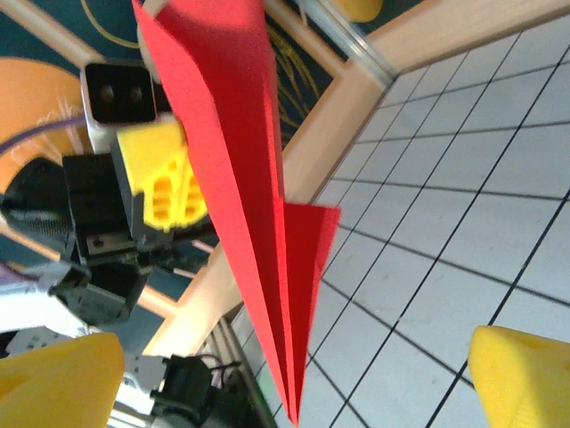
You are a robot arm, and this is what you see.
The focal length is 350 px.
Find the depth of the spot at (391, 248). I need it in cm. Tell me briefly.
The spot at (391, 248) sits about 50.5 cm away.
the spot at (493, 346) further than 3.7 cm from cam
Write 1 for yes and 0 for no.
1
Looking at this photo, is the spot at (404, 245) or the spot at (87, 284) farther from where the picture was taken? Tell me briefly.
My answer is the spot at (404, 245).
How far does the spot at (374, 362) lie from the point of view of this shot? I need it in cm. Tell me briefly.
41.2 cm, roughly.
